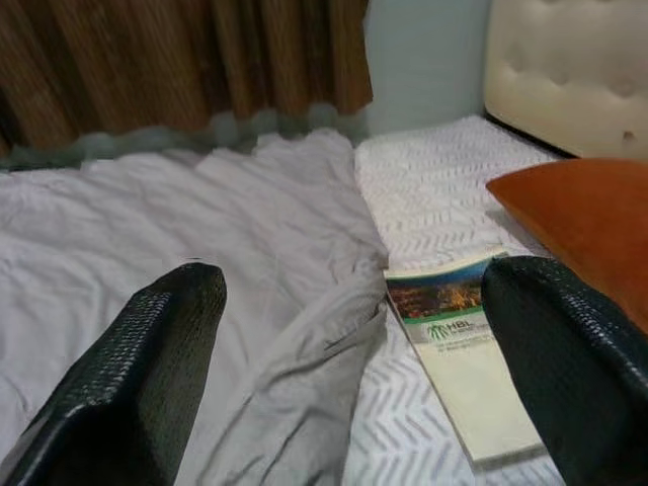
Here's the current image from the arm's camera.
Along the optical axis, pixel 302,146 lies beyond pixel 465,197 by 21.2 centimetres.
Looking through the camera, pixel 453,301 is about 55.1 centimetres away.
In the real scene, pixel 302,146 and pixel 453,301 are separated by 59.6 centimetres, point to point.
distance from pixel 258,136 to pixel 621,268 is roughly 85.1 centimetres
